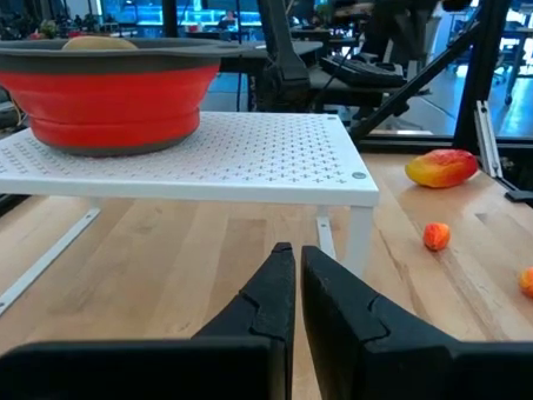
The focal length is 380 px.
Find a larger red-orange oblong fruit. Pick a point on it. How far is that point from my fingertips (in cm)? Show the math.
Where the fingertips would meet: pixel (294, 259), depth ≈ 11.0 cm
Larger red-orange oblong fruit: pixel (446, 166), depth ≈ 57.4 cm
Ahead = object depth − fingertip depth = 57.4 − 11.0 = 46.4 cm
Right of the fingertips ≈ 27.3 cm
Down from the fingertips ≈ -5.9 cm
Total distance = √(ahead² + right² + down²) = √(46.4² + 27.3² + (-5.9)²) = 54.2 cm
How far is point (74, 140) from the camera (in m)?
0.278
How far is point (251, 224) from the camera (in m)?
0.483
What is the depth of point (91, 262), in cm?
40.3
